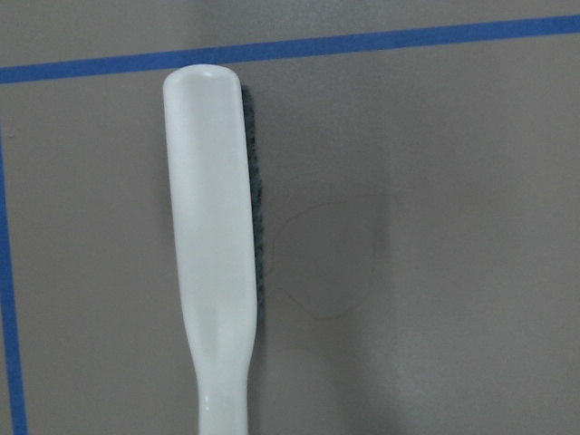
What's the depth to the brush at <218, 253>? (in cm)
approx. 23.8 centimetres
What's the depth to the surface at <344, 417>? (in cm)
approx. 26.0 centimetres
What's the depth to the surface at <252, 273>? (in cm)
approx. 24.6 centimetres
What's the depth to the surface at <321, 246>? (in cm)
approx. 25.5 centimetres
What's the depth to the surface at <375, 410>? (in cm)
approx. 25.8 centimetres
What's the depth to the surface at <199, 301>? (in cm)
approx. 24.0 centimetres
